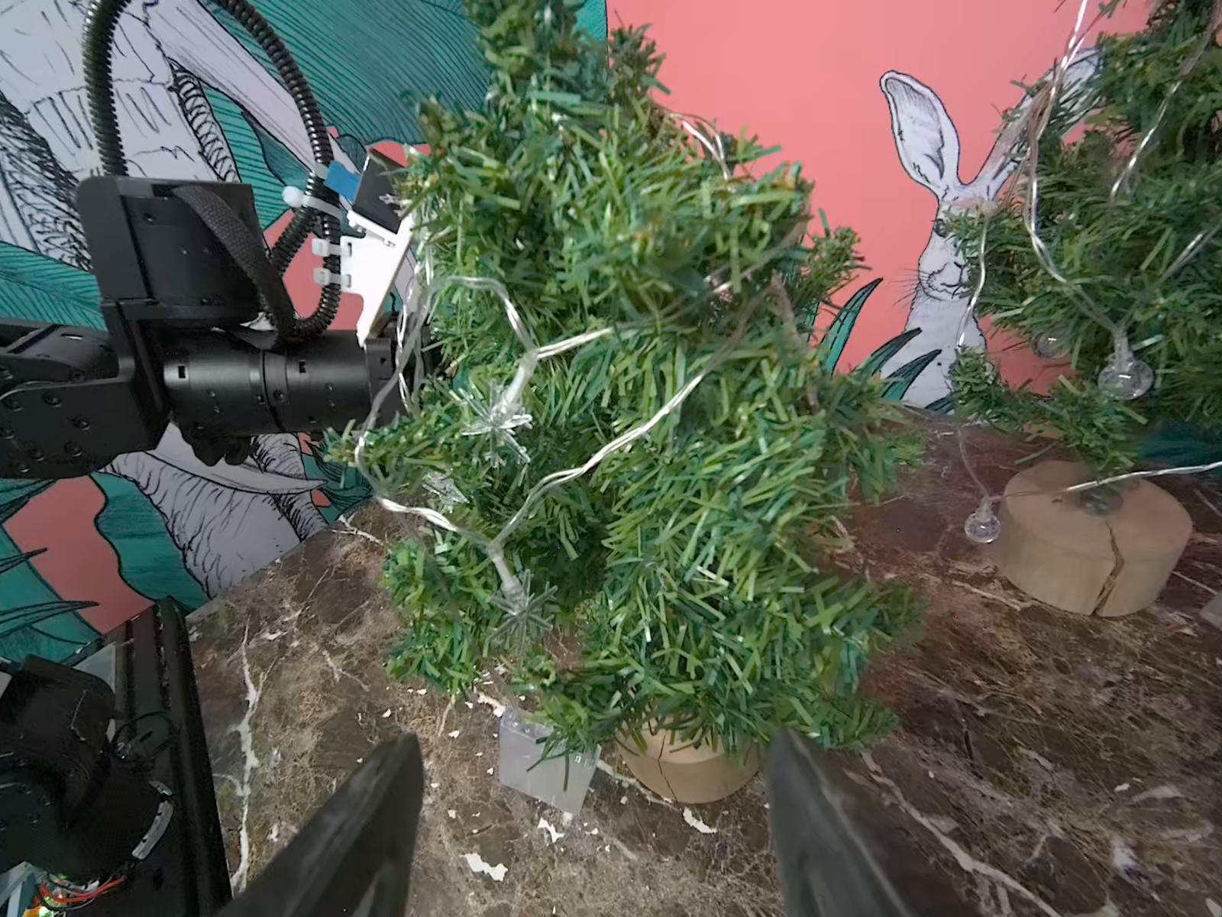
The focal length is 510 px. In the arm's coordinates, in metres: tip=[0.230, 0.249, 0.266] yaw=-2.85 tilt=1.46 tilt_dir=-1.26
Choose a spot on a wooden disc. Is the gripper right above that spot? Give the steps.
Wooden disc: pixel (1089, 562)
Going straight down, the gripper lands: below the image
Error right in the image: about 0.285 m
Error up in the image: about 0.194 m
Image right, in the arm's axes = (cos(yaw), sin(yaw)) = (cos(-2.85), sin(-2.85)) = (-0.958, -0.287)
Image up, in the arm's axes = (-sin(yaw), cos(yaw)) = (0.287, -0.958)
Move = error right * image right + error up * image up = 0.285 * (-0.958, -0.287) + 0.194 * (0.287, -0.958) = (-0.217, -0.268) m
New position = tip + move = (0.230, 0.249) + (-0.217, -0.268) = (0.013, -0.019) m
Distance to move = sqrt((-0.217)^2 + (-0.268)^2) = 0.345 m
Lined up (within 0.02 m)? 0.345 >= 0.02, so no
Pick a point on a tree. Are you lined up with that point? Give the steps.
Tree: pixel (666, 606)
Going straight down, the gripper lands: below the image
Error right in the image: about 0.018 m
Error up in the image: about 0.084 m
Image right, in the arm's axes = (cos(yaw), sin(yaw)) = (cos(-2.85), sin(-2.85)) = (-0.958, -0.287)
Image up, in the arm's axes = (-sin(yaw), cos(yaw)) = (0.287, -0.958)
Move = error right * image right + error up * image up = 0.018 * (-0.958, -0.287) + 0.084 * (0.287, -0.958) = (0.007, -0.086) m
New position = tip + move = (0.230, 0.249) + (0.007, -0.086) = (0.237, 0.163) m
Distance to move = sqrt(0.007^2 + (-0.086)^2) = 0.086 m
Lined up (within 0.02 m)? 0.086 >= 0.02, so no
